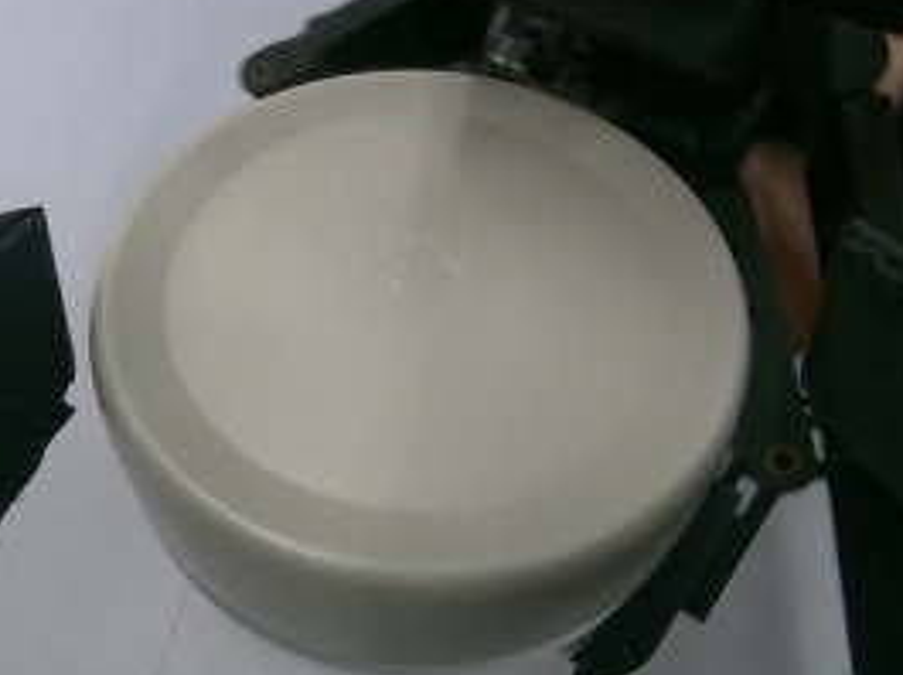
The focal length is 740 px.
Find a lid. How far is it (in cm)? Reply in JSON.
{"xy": [420, 332], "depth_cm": 7.9}
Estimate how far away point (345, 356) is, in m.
0.08
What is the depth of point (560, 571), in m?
0.07
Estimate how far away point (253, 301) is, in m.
0.08
